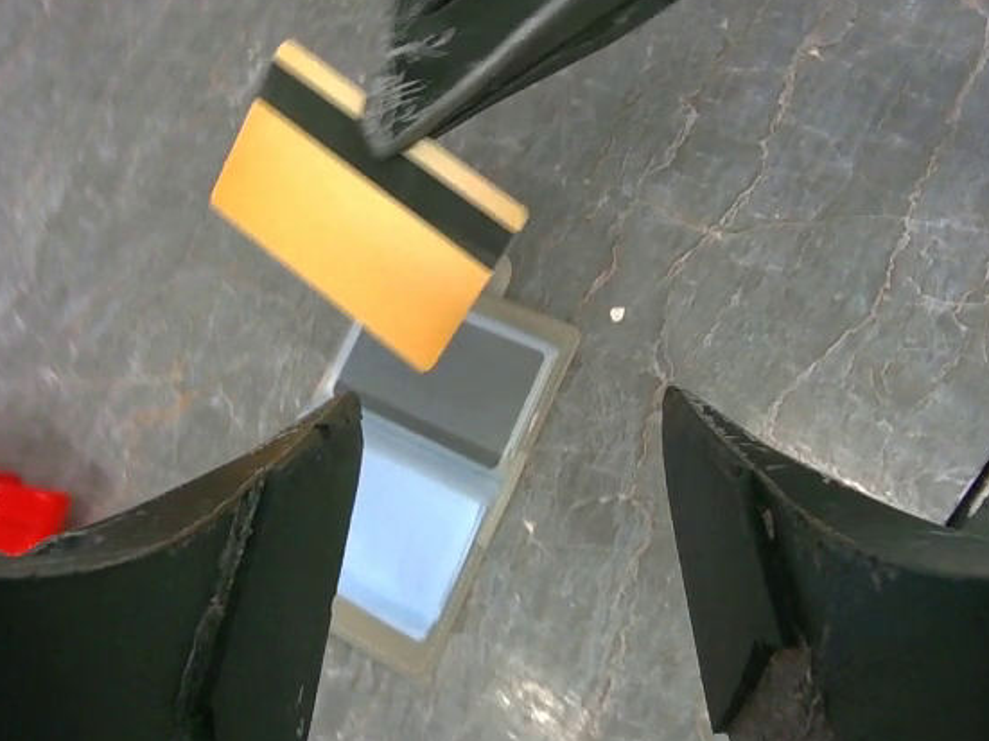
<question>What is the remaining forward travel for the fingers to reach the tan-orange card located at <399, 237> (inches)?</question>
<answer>2.2 inches.</answer>
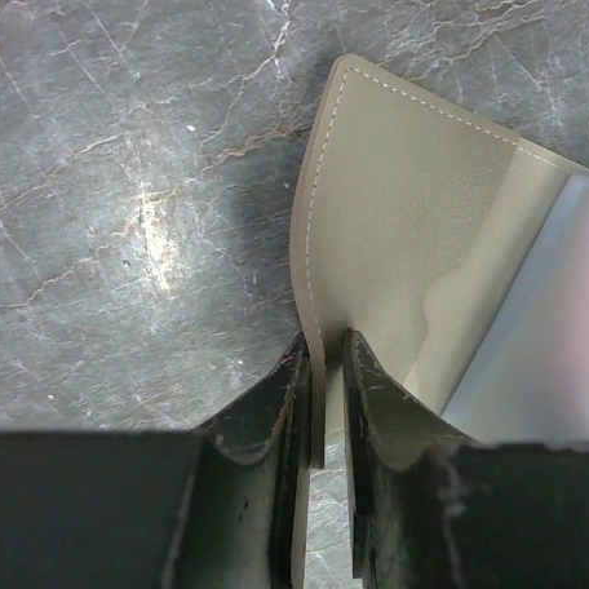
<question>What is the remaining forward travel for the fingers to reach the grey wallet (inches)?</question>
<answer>0.7 inches.</answer>
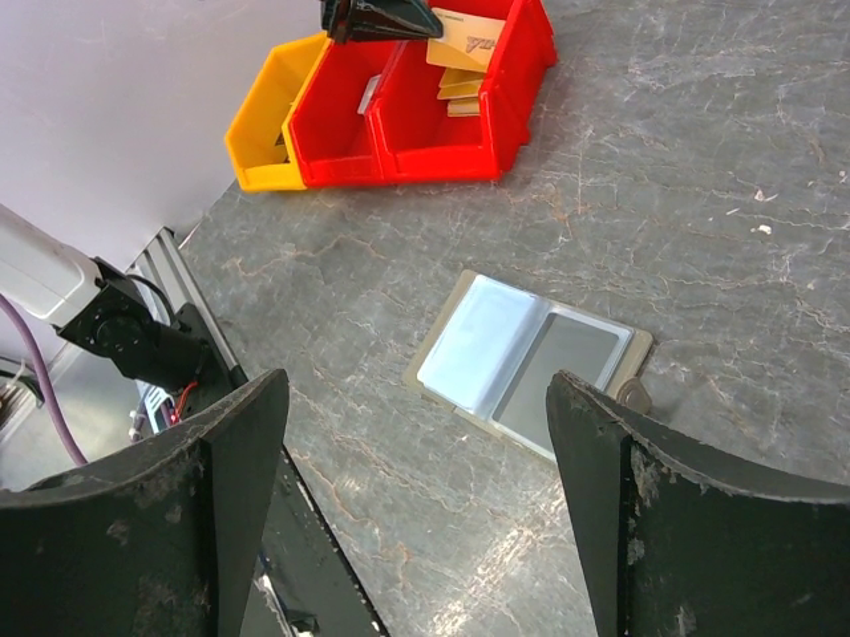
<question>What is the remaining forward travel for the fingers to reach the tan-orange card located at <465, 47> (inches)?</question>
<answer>15.7 inches.</answer>
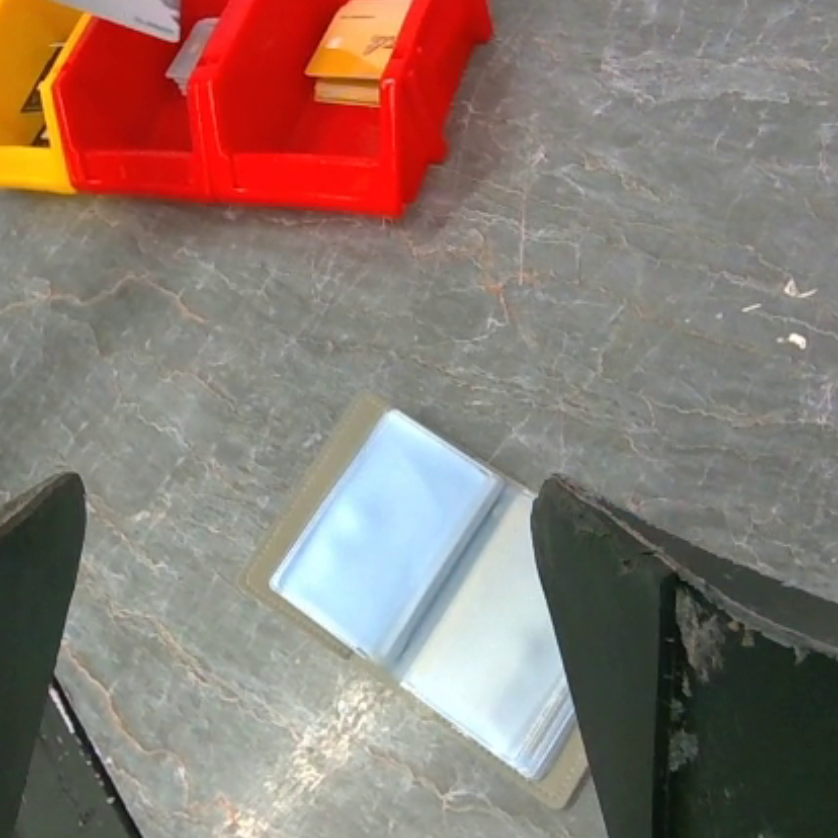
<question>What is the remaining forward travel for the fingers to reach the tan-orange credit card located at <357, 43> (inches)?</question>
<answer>15.3 inches.</answer>
